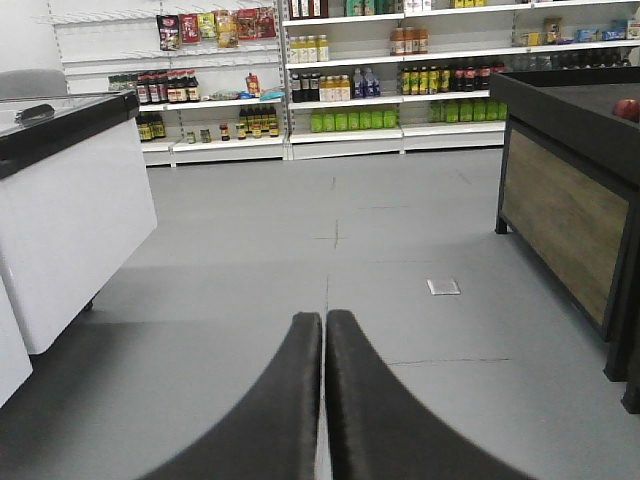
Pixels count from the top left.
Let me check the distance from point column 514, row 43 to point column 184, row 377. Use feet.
11.8 ft

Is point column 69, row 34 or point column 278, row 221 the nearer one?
point column 278, row 221

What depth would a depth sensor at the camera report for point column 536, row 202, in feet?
6.3 ft

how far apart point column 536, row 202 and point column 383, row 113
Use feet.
7.3 ft

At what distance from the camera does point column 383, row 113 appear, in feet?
13.1 ft

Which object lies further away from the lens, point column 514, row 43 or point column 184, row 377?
point column 514, row 43

